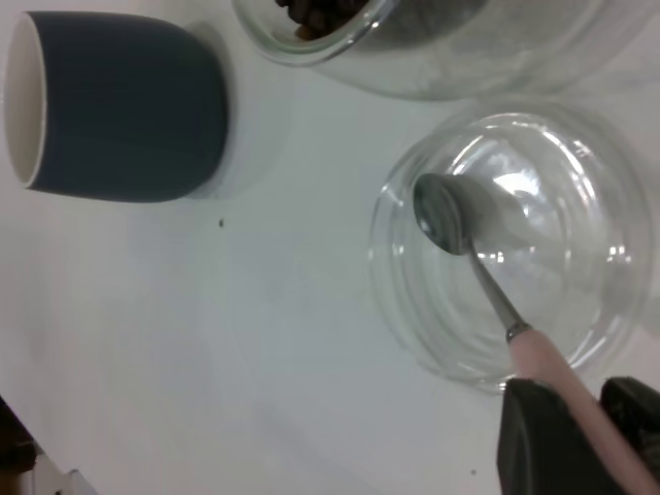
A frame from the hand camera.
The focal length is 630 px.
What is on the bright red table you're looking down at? The table isn't red but white or pale grey, and it has a cup and clear glassware on it.
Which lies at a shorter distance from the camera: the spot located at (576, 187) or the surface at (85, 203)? spot located at (576, 187)
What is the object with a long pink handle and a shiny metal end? It is a spoon with a pink handle.
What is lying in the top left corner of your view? A dark cup on its side
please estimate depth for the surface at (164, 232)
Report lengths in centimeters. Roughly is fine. 39
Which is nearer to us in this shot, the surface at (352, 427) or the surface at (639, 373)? surface at (639, 373)
